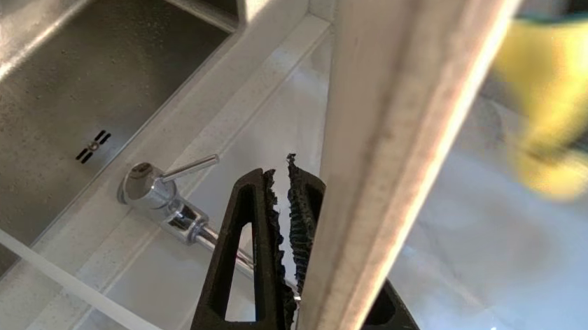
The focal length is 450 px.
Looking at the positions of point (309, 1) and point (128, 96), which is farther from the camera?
point (309, 1)

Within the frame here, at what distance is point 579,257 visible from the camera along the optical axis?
2.085 feet

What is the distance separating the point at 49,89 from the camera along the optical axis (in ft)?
1.71

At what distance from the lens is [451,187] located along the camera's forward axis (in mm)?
657

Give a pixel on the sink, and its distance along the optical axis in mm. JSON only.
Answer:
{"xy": [22, 87], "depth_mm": 519}

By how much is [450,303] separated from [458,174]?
18.3cm

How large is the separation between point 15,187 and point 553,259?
2.228 feet

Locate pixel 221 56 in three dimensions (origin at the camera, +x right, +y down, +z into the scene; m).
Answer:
(-0.095, -0.139, 0.582)

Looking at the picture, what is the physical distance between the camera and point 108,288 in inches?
21.54

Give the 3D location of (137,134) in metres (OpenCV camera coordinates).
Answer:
(-0.185, -0.036, 0.518)

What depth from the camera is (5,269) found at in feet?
1.45

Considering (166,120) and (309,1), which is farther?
(309,1)

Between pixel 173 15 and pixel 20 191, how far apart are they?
0.29m

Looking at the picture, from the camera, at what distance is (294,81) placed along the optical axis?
701 mm

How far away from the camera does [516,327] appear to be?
582mm

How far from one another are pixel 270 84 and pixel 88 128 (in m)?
0.28

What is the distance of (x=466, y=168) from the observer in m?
0.68

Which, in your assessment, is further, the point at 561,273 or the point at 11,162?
the point at 561,273
